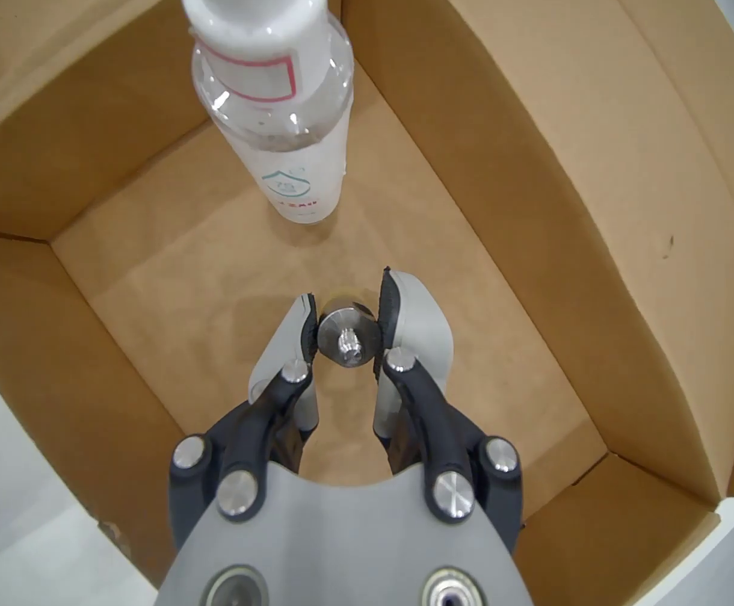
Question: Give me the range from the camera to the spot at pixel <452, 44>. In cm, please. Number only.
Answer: 10.8

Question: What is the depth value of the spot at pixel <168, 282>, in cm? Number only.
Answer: 15.8

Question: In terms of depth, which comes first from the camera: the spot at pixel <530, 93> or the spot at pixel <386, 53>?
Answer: spot at pixel <530, 93>

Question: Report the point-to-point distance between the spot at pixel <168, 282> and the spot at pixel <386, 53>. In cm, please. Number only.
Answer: 17.0

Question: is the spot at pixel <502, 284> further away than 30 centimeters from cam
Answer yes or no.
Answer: No

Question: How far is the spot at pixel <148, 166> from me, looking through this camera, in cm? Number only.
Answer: 15.2

